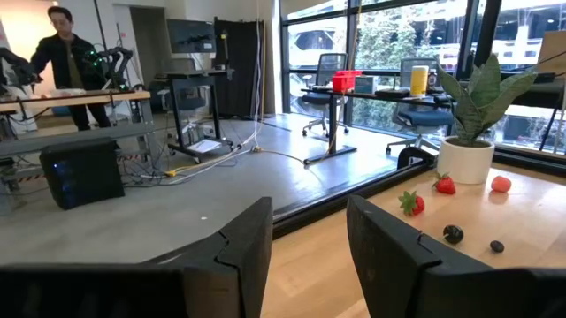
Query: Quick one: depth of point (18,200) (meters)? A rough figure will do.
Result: ~2.40 meters
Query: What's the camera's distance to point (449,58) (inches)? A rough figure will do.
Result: ~123 inches
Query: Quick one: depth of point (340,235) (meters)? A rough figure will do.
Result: ~0.41 meters
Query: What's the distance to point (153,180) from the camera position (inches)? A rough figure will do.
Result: ~107 inches
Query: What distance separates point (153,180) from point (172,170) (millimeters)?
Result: ~219 millimeters
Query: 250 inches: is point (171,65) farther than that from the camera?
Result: no
